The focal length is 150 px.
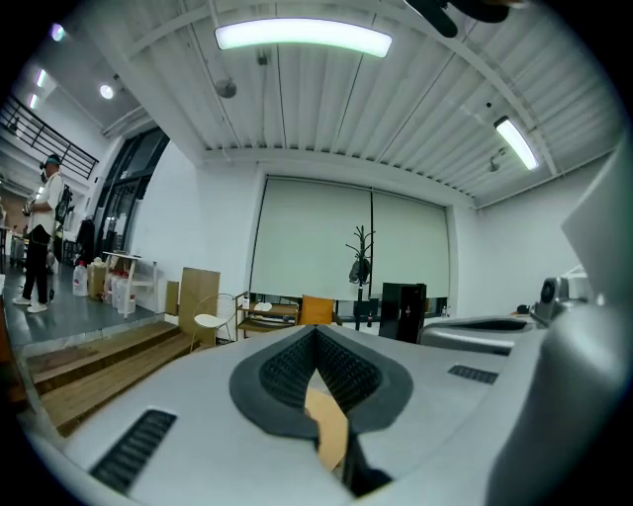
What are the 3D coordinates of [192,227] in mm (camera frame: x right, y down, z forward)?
(-1810, -380, 1825)

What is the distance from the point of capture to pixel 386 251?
2262 mm

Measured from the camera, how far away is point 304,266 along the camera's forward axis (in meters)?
2.102

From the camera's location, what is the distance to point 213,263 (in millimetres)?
1802

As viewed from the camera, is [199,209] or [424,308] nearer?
[424,308]

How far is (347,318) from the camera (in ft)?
6.965

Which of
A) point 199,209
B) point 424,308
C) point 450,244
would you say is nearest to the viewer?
point 424,308

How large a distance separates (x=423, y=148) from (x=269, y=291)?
3.061 meters

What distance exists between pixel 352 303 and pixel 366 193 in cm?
181.9

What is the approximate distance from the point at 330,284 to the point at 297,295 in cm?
49.8

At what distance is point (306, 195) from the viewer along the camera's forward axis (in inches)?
88.84

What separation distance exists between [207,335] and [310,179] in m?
2.775

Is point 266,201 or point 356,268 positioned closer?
point 356,268

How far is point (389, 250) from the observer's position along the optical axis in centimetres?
226.9

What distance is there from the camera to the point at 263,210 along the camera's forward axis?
216.2 centimetres

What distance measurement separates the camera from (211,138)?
5.571 ft

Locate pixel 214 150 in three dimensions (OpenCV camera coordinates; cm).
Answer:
(-167.8, -170.6, 190.9)

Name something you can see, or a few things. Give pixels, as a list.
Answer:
- person (39,237)
